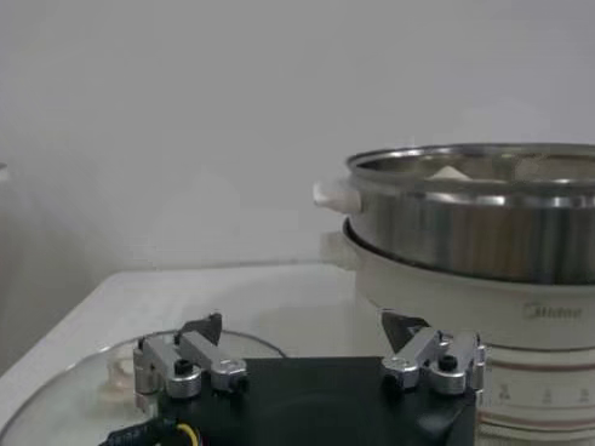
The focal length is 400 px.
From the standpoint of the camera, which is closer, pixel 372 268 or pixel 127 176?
pixel 372 268

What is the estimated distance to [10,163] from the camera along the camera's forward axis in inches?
27.46

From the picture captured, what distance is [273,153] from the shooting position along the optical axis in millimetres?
703

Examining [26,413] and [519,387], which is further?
[26,413]

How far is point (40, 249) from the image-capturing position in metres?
0.745

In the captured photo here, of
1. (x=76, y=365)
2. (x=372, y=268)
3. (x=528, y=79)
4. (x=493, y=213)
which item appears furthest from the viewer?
(x=528, y=79)

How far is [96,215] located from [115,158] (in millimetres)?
117

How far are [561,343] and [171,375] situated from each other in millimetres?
283

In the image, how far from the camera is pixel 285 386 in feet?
0.505

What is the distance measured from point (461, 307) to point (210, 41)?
56.2cm

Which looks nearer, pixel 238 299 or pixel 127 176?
pixel 238 299

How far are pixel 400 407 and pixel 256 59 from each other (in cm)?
62.4

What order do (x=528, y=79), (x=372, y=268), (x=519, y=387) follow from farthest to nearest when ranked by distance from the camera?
(x=528, y=79), (x=372, y=268), (x=519, y=387)

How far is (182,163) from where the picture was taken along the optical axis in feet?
2.312

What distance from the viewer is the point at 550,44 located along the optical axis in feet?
2.167

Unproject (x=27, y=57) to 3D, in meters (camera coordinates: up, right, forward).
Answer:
(0.277, -0.454, 0.649)

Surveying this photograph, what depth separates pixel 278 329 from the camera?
0.527 metres

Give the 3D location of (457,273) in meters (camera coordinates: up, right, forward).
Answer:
(-0.038, 0.120, 0.305)

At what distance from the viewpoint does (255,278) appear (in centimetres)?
70.0

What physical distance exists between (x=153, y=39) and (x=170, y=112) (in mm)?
116

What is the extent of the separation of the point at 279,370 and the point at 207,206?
23.27 inches

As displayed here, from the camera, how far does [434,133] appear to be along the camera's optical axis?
69.8 centimetres

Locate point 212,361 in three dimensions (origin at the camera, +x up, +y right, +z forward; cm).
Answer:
(-5.6, -3.4, 15.8)
